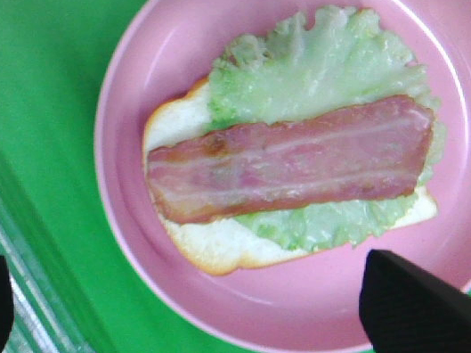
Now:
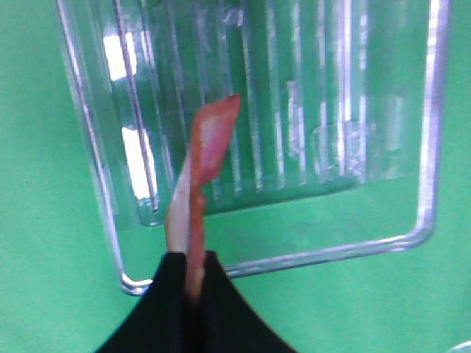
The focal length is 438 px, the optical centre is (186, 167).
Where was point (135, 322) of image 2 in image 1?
on the gripper
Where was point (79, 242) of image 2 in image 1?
out of view
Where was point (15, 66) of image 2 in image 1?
out of view
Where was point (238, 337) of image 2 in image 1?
on the gripper
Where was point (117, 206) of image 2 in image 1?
out of view
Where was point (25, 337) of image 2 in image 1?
out of view
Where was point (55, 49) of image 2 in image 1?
out of view
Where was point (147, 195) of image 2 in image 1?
out of view
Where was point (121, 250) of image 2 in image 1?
out of view
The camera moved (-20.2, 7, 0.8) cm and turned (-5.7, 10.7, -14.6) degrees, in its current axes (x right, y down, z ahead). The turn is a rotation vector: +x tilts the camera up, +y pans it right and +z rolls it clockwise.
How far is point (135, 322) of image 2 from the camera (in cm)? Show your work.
Same point in image 1: it moves with the camera, so can't triangulate
Estimated depth: about 8.2 cm
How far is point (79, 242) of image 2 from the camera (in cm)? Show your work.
Same point in image 1: out of view, so can't triangulate
Estimated depth: about 24.7 cm
